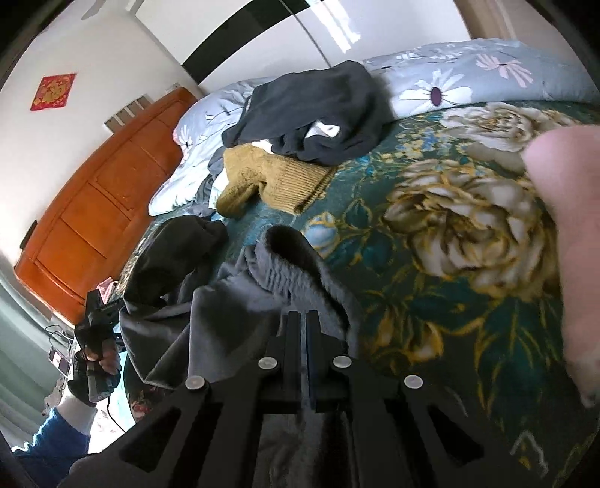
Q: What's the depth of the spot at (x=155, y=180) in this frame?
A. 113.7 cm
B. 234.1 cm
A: A
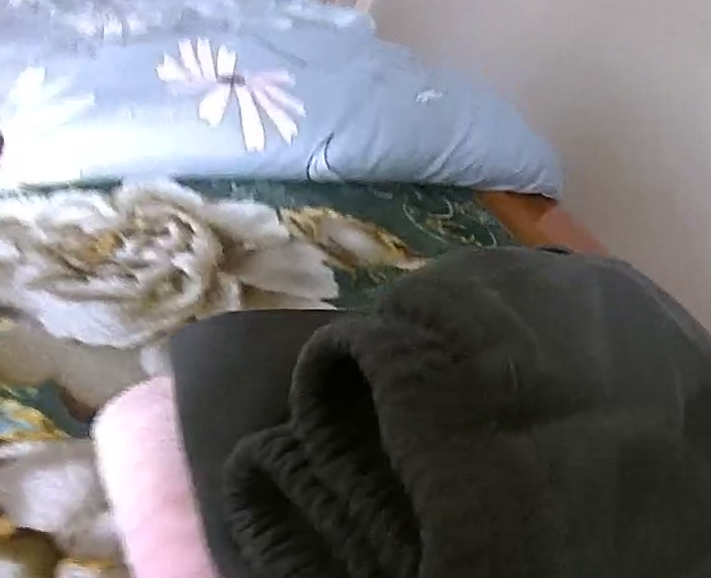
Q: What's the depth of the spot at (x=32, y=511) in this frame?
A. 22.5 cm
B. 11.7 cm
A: A
